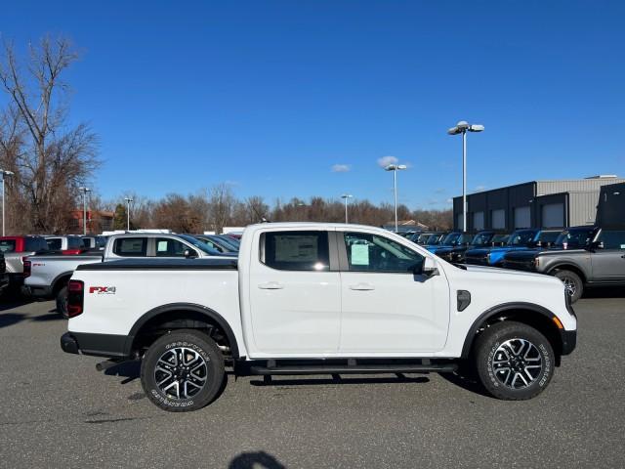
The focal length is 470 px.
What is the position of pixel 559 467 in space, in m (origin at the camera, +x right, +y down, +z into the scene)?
(1.85, 1.75, 3.54)

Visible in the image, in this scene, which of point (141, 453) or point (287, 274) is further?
point (287, 274)

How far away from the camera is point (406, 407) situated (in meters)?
4.75

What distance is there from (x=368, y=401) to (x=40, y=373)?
418 cm

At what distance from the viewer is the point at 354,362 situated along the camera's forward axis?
15.6 feet

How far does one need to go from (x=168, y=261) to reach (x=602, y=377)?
17.6ft

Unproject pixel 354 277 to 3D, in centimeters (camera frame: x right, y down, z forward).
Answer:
(43, 43, 478)

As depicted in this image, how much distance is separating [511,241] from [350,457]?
54.7ft

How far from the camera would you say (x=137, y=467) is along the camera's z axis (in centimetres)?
362

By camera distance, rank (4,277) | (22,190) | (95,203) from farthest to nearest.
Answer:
(95,203) → (22,190) → (4,277)

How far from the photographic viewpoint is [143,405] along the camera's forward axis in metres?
4.94

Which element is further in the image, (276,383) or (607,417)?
(276,383)

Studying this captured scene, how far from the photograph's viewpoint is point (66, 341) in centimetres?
485

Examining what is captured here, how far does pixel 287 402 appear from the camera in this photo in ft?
16.4

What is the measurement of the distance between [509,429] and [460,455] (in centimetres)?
75

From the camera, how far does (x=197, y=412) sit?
4.70 meters

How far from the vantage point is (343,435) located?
4.14 m

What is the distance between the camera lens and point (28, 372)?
6.03 metres

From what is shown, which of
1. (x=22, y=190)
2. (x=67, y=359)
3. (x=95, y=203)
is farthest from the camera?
(x=95, y=203)

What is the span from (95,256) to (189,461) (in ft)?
27.5

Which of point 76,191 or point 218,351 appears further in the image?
point 76,191

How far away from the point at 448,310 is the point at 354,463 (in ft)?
6.12

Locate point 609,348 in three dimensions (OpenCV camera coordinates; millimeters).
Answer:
(4363, 1669, 6918)
